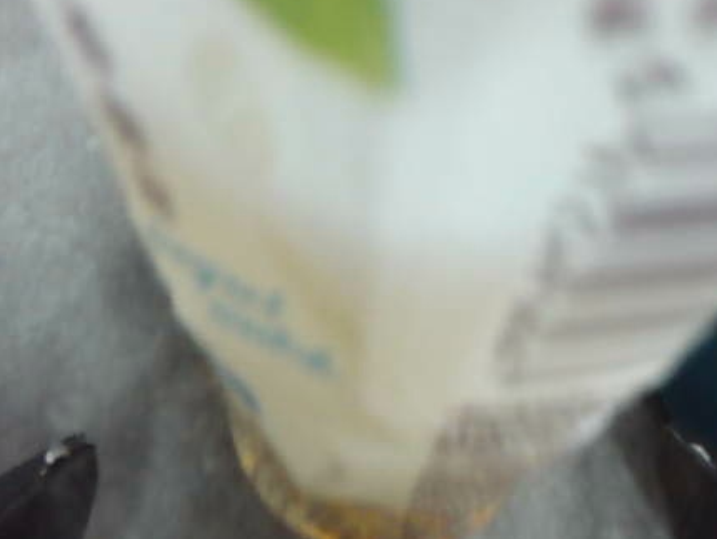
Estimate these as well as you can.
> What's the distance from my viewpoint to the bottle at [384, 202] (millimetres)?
about 54 mm
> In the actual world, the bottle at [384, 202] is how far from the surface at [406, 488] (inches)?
about 2.5 in
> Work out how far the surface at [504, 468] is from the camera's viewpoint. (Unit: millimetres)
about 101 mm
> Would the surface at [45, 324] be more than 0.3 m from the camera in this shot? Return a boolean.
false
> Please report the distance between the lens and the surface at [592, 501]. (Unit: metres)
about 0.167 m
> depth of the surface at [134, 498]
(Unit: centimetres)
about 16.2 cm
